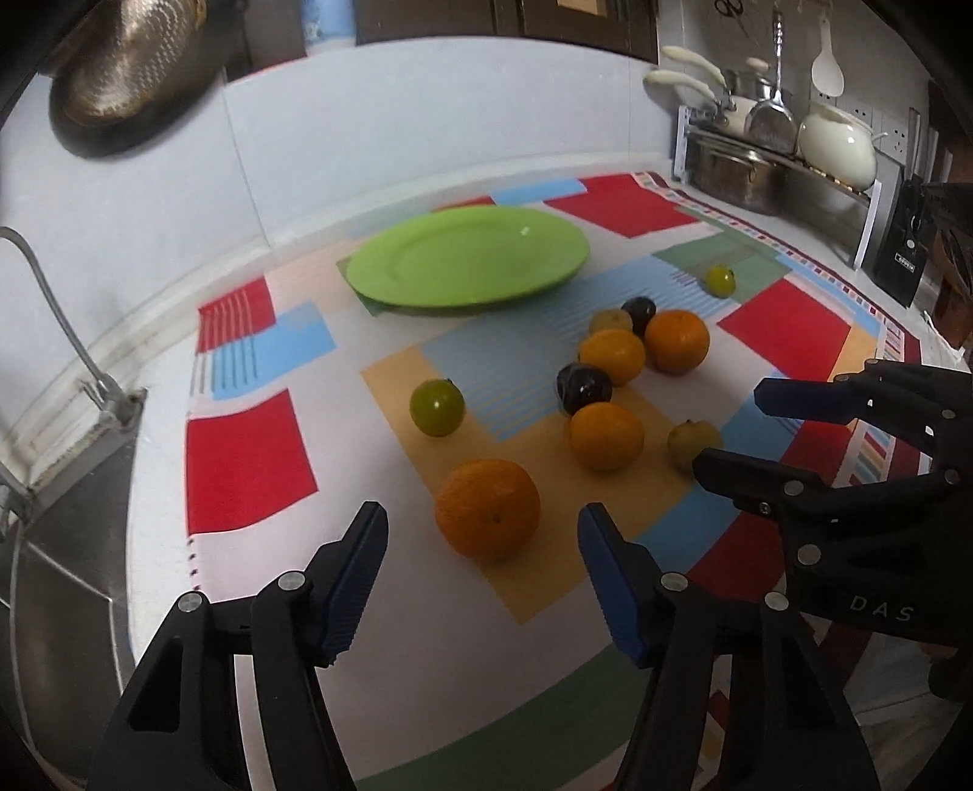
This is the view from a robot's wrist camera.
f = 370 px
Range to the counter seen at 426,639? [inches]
5.0 inches
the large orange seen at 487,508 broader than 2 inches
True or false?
false
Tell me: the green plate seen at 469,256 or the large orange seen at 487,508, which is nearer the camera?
the large orange
